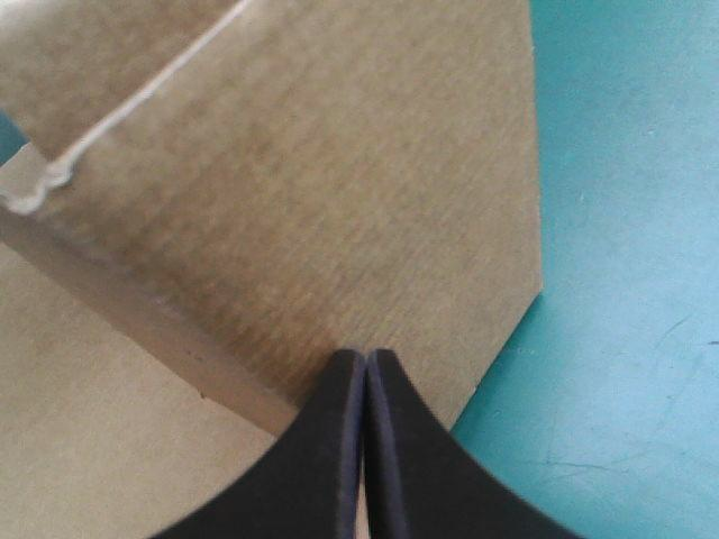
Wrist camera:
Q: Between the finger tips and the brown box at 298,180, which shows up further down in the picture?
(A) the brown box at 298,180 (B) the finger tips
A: (B) the finger tips
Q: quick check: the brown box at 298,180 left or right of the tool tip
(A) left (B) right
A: (A) left
